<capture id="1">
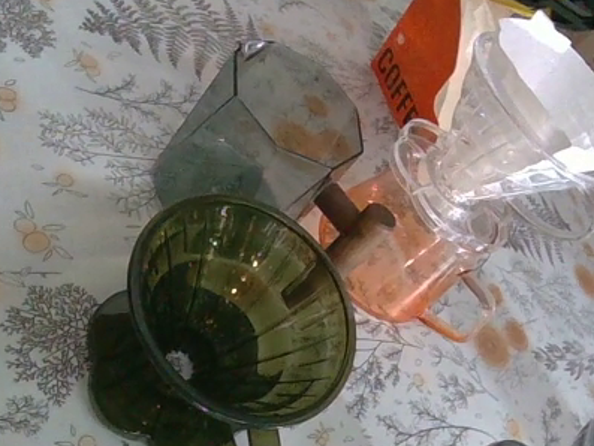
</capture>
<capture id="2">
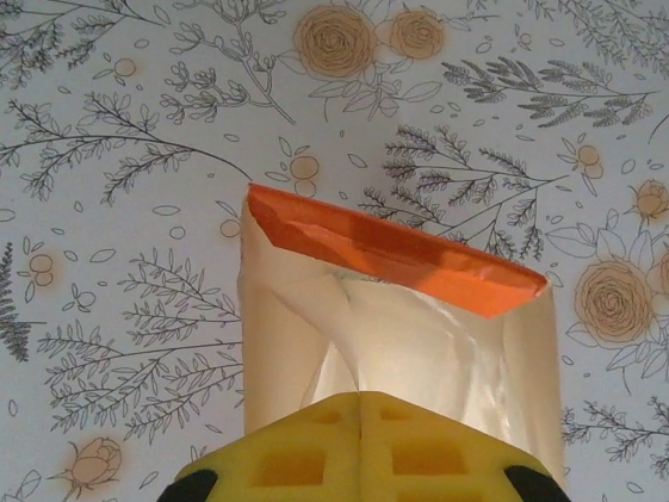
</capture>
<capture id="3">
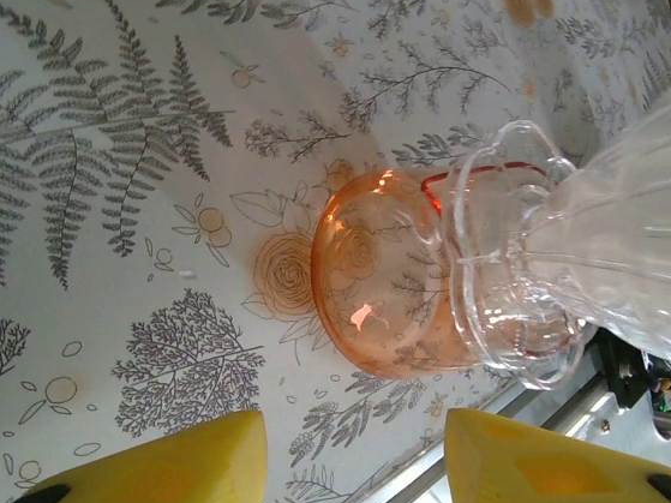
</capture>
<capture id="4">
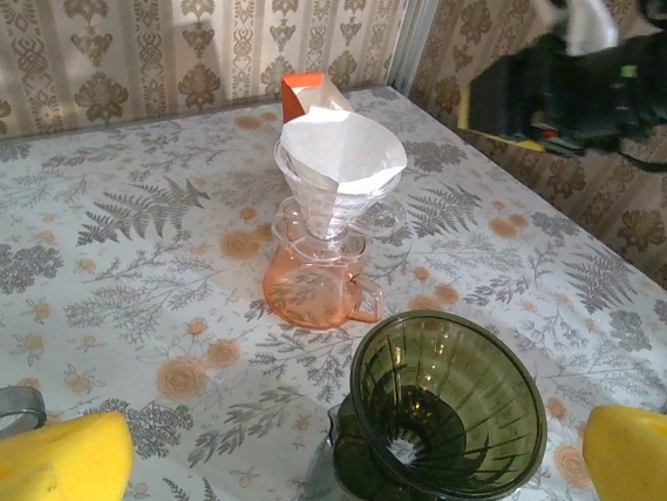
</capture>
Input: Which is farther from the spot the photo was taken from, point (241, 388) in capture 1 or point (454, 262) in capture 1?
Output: point (454, 262) in capture 1
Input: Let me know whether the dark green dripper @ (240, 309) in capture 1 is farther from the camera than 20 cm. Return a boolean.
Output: true
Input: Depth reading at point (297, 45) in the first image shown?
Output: It's roughly 51.8 cm from the lens.
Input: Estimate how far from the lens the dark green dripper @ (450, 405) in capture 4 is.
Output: Maybe 28.2 cm.
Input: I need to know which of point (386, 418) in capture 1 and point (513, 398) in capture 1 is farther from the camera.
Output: That would be point (513, 398) in capture 1.
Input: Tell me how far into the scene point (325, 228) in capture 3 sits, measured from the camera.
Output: 22.9 cm.
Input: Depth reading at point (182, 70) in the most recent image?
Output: The camera is 68.3 cm from point (182, 70) in the most recent image.
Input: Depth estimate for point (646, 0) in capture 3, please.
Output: It's roughly 51.0 cm from the lens.
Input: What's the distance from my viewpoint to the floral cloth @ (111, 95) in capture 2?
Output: 21.1 cm.
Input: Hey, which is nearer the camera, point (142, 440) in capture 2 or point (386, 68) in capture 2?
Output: Closer: point (142, 440) in capture 2
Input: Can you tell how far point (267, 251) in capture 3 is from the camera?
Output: Close to 20.9 cm.
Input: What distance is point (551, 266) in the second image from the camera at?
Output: Somewhere near 21.4 cm.
